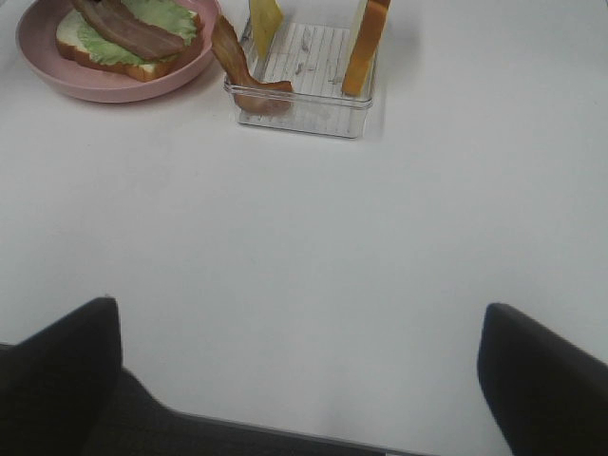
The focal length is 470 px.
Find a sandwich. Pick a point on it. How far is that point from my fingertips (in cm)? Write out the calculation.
Where the fingertips would meet: pixel (305, 334), depth ≈ 12.0 cm
Sandwich: pixel (140, 40), depth ≈ 47.4 cm
Forward = object depth − fingertip depth = 47.4 − 12.0 = 35.4 cm
Right of the fingertips ≈ -16.3 cm
Down from the fingertips ≈ -20.0 cm
Straight-line distance = √(forward² + right² + down²) = √(35.4² + (-16.3)² + (-20.0)²) = 43.8 cm
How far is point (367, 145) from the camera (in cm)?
44.2
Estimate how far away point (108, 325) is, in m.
0.110
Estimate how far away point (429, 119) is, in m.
0.464
